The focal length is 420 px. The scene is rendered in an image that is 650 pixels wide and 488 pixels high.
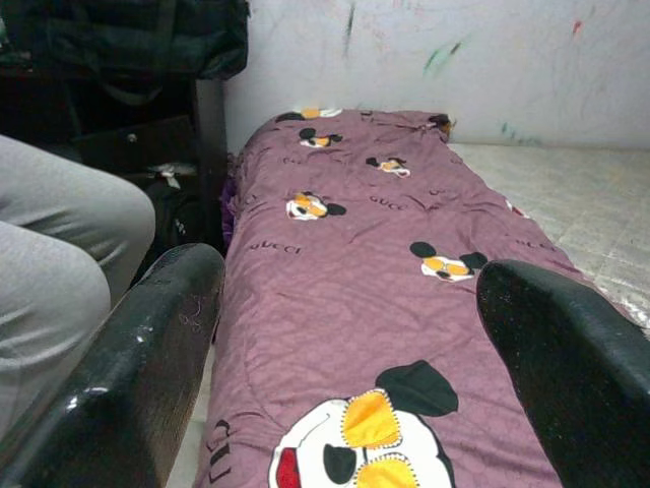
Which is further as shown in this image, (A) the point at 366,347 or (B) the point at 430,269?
(B) the point at 430,269

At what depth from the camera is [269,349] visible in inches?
22.40

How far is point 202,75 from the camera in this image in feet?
3.083

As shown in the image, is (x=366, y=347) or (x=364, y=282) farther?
(x=364, y=282)

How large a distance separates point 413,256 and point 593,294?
716 mm

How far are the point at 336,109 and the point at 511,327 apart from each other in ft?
4.441

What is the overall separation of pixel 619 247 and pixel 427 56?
31.67 inches

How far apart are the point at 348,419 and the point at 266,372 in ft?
0.411

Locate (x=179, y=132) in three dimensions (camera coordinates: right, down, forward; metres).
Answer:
(-0.369, -0.274, 1.023)

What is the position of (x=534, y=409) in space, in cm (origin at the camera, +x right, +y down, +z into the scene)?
(3.9, 3.1, 7.8)

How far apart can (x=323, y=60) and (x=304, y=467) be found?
3.875ft

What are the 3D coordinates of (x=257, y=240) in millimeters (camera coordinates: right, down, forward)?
(-138, -5, 812)

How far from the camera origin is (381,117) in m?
1.349

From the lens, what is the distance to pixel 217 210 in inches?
48.35

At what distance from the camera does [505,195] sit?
42.82 inches

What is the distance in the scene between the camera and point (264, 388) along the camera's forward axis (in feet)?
1.692

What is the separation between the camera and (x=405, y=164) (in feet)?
3.779

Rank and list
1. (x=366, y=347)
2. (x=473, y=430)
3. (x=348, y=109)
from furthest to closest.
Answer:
(x=348, y=109), (x=366, y=347), (x=473, y=430)

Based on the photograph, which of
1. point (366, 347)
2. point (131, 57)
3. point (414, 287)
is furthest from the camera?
point (131, 57)

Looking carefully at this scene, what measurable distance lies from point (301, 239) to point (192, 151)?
0.446 metres

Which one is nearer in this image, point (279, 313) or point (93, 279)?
point (93, 279)

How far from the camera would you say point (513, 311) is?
0.282 ft

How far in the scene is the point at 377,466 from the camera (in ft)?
1.405
